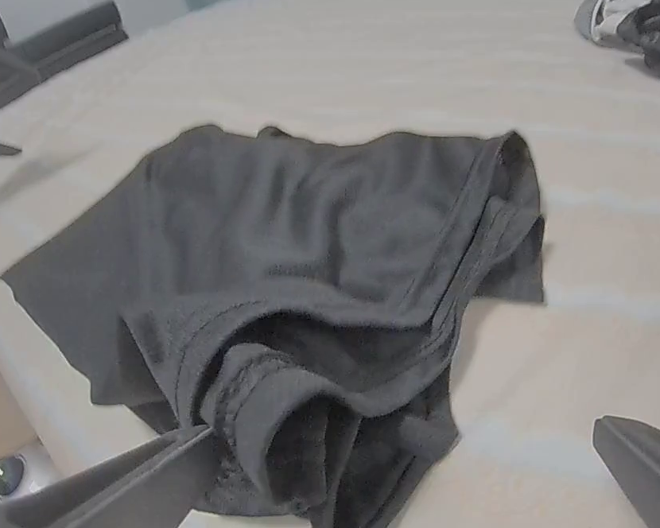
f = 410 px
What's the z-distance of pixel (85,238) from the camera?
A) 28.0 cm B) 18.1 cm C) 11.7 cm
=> A
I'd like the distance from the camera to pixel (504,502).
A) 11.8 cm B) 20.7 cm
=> A
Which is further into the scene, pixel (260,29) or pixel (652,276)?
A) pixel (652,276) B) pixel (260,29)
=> B
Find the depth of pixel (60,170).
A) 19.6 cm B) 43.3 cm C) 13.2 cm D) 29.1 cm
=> B
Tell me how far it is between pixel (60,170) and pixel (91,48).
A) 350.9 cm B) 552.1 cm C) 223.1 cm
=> C
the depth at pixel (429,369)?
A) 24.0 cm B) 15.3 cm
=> B
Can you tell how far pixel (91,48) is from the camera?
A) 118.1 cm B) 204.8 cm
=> B
